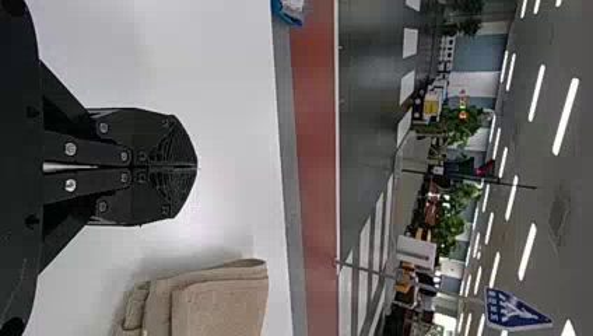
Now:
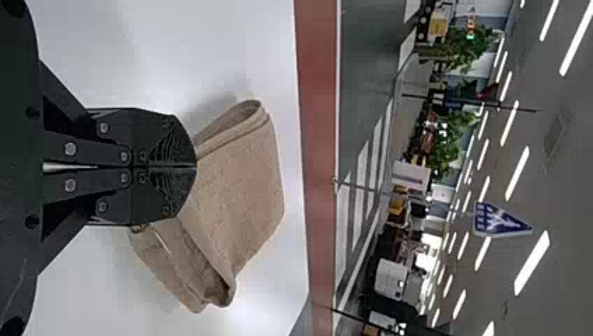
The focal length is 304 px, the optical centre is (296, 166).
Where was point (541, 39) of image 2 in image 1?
[530, 120]
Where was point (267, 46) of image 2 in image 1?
[254, 199]
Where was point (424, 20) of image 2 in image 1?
[418, 101]
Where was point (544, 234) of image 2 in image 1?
[567, 324]
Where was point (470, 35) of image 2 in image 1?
[463, 115]
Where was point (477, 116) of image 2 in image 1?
[479, 189]
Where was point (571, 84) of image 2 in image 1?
[566, 164]
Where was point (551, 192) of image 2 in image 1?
[566, 274]
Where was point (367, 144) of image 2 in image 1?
[369, 221]
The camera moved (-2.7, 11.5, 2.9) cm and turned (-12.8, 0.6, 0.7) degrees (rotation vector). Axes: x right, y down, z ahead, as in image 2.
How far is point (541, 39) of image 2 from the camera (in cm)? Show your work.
In image 1: (530, 120)
Lens distortion: small
With the camera's turn undone = (530, 120) rotated by (12.8, -0.6, -0.7) degrees = (538, 44)
Disparity in y = 44 − 39 = 5 px, too small to triangulate
Depth by eye ≈ 665.3 cm
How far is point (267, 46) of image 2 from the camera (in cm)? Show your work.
In image 1: (254, 199)
Lens distortion: small
With the camera's turn undone = (254, 199) rotated by (12.8, -0.6, -0.7) degrees = (251, 131)
Disparity in y = 131 − 46 = 85 px
Pixels from centre = 131 − 166 = -35 px
Depth = (focal length × move down − pixels from centre × move ahead) / disparity = (304 × 11.5 − (-35) × 2.9) / 85 = (3496 − (-101.5)) / 85 = 3597.5 / 85 = 42.3 cm
